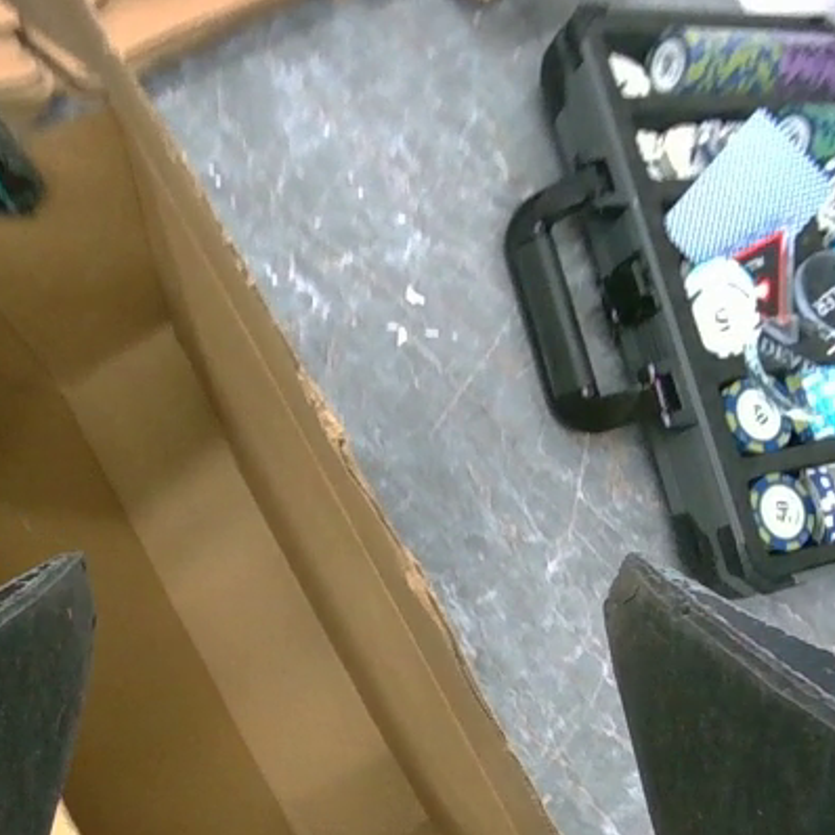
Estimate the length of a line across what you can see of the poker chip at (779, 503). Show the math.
Actual span ≈ 3.9 cm
Edge pixels: (772, 475), (791, 551)
Apparent span = √((791 - 772)² + (551 - 475)²) = 78 px
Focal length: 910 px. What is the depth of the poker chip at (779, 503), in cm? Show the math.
Distance from the camera = focal length · actual span / apparent span = 910 · 3.9 / 78 = 45.5 cm
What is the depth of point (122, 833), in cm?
31.4
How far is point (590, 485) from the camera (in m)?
0.489
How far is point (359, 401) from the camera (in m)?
0.461
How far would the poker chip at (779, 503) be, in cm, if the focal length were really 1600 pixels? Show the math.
Distance from the camera = focal length · actual span / apparent span = 1600 · 3.9 / 78 = 80.0 cm
